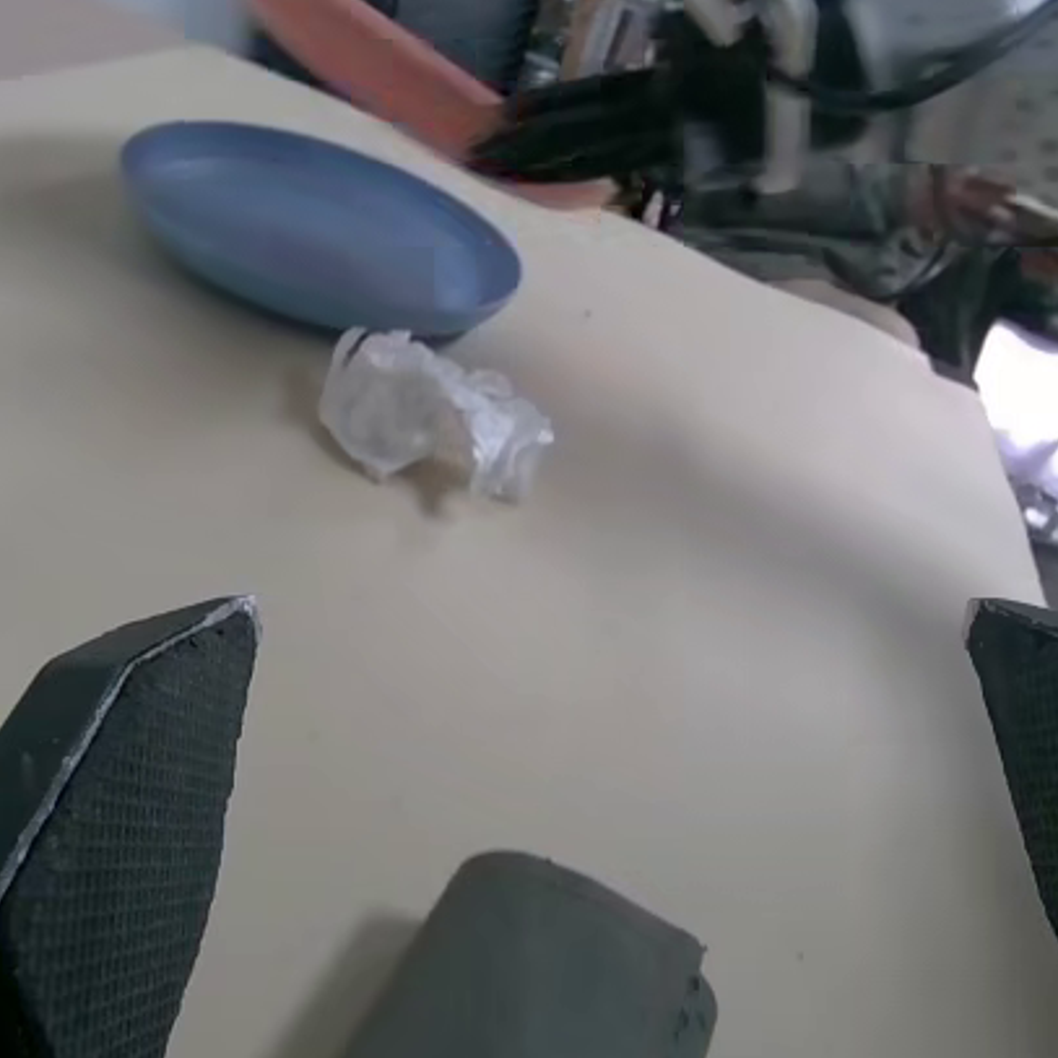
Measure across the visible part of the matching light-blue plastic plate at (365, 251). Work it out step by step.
Actual size ≈ 18.1 cm
Edge pixels: (120, 160), (502, 303)
Size in the image = sqrt((502 - 120)^2 + (303 - 160)^2) = 408 px
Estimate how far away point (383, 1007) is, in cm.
18.6
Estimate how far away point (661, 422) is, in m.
0.472
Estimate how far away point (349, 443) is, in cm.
36.5
